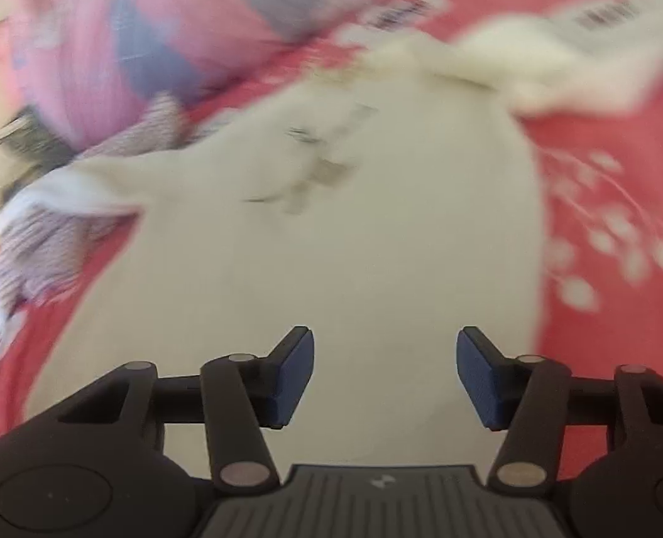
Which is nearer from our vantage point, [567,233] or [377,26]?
[567,233]

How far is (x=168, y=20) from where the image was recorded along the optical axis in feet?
2.620

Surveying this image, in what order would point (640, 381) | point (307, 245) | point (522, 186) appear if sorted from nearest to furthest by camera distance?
1. point (640, 381)
2. point (522, 186)
3. point (307, 245)

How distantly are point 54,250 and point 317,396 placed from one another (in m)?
0.520

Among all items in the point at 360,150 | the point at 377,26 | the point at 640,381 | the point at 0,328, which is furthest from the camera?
the point at 377,26

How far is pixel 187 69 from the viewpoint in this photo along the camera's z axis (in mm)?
871

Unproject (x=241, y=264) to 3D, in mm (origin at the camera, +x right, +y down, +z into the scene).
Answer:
(-65, -3, 337)

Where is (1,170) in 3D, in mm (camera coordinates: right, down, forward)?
(-828, -220, 945)

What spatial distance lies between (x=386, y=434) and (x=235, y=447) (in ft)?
0.476

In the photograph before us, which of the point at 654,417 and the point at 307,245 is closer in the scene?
the point at 654,417

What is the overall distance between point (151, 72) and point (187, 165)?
38.6 cm

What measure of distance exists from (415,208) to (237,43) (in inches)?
29.00

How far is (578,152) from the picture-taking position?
0.889ft

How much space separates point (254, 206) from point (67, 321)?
27.0 centimetres

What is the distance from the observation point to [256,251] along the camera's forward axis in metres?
0.340

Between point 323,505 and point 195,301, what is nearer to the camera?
point 323,505

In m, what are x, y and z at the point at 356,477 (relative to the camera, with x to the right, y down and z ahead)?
(0.003, 0.029, 0.062)

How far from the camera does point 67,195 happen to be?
1.890 ft

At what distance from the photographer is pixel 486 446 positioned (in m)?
0.171

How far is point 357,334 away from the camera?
247 mm

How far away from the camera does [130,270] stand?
440 millimetres

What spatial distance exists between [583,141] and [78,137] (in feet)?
3.172

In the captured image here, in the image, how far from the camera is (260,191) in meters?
0.428
